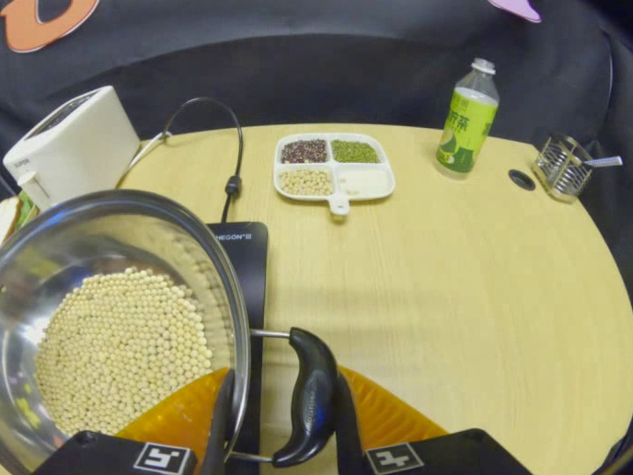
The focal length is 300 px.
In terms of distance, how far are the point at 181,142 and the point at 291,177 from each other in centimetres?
25.2

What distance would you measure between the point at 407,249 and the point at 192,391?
11.11 inches

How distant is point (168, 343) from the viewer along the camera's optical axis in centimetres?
18.5

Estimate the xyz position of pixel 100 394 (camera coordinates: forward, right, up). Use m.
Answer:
(0.149, -0.162, -0.136)

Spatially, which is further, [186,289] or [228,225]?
[228,225]

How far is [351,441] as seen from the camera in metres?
0.077

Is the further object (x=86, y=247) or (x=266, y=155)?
(x=266, y=155)

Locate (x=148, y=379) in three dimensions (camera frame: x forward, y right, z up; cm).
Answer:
(16.5, -12.0, -11.7)

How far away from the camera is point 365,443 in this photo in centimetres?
7.5

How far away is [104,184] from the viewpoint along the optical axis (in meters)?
0.347

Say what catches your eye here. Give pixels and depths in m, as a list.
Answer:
- tabletop (467,288): 0.296 m

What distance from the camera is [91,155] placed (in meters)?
0.311

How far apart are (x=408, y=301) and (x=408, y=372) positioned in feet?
0.271

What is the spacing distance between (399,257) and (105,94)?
0.509 meters

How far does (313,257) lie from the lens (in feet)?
1.054

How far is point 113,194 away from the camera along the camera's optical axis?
0.624ft

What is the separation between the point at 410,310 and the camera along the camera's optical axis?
279 millimetres
